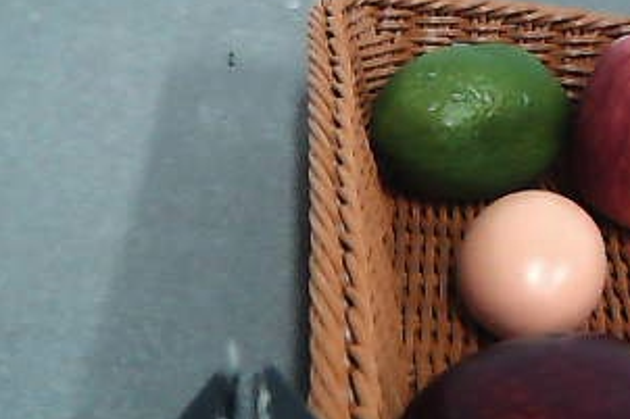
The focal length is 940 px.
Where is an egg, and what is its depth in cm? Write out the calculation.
Location: (530, 276)
Edges: (457, 263), (606, 263)
Apparent size = 606 − 457 = 149 px
Physical size ≈ 4.4 cm
Depth = focal length × physical size ÷ apparent size = 940 × 4.4 ÷ 149 = 27.8 cm
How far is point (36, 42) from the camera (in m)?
0.465
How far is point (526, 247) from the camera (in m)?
0.285
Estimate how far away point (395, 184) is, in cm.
35.8
